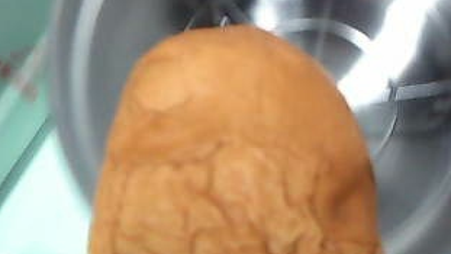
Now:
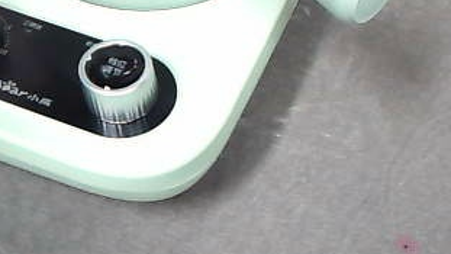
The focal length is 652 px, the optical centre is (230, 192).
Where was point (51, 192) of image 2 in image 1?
out of view
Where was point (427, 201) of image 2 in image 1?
out of view
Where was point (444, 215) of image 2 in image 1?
out of view
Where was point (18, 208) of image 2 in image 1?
out of view
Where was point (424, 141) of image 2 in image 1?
out of view
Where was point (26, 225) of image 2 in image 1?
out of view
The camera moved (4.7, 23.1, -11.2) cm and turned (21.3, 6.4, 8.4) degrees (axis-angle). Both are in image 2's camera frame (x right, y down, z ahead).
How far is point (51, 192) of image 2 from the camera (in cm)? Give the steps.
Same point in image 1: out of view, so can't triangulate
Depth ≈ 34.1 cm
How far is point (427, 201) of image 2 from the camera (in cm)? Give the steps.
Same point in image 1: out of view, so can't triangulate
Depth ≈ 34.0 cm
